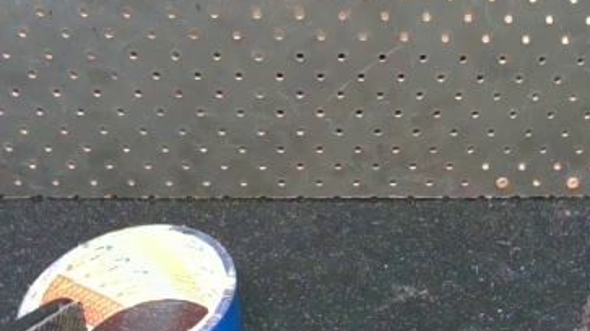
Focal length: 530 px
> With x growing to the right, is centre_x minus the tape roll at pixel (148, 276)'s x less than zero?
no
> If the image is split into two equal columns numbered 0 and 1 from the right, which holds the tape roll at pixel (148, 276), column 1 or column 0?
column 1
